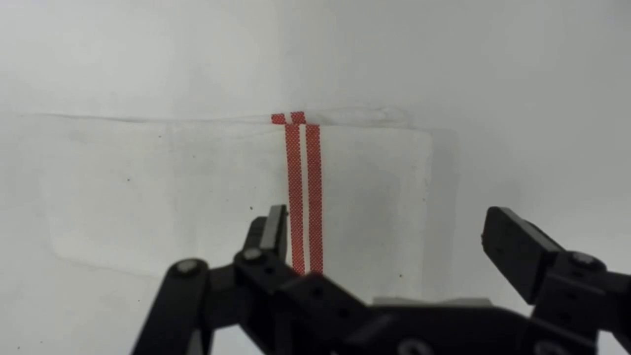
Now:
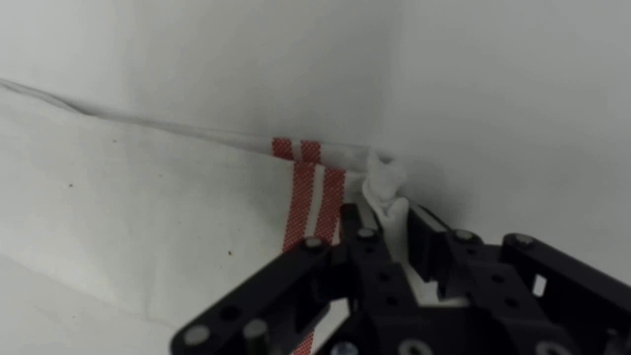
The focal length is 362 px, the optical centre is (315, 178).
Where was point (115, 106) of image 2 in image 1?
[163, 113]
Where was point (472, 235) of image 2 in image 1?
on the gripper
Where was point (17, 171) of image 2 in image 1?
[83, 180]
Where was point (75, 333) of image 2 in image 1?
[134, 317]
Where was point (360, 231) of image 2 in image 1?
on the gripper
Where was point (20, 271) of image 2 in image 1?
[84, 270]
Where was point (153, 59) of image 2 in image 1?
[191, 72]
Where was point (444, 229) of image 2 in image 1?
on the gripper
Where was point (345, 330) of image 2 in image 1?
on the gripper
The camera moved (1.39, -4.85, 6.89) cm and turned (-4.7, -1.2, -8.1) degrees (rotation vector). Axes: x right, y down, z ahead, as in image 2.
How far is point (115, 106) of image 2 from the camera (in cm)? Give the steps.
In image 1: (163, 113)
Lens distortion: small
With the camera's turn undone = (163, 113) rotated by (4.7, 1.2, 8.1) degrees = (182, 62)
Disparity in x = 182 - 115 = 67 px
Pixels from centre = 182 - 315 = -133 px
Depth = (focal length × move right - pixels from centre × move ahead) / disparity = (362 × 1.39 - (-133) × 6.89) / 67 = (503.18 - (-916.37)) / 67 = 1419.55 / 67 = 21.2 cm
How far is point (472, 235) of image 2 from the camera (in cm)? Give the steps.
In image 1: it moves with the camera, so can't triangulate
Depth by eye ≈ 12.8 cm
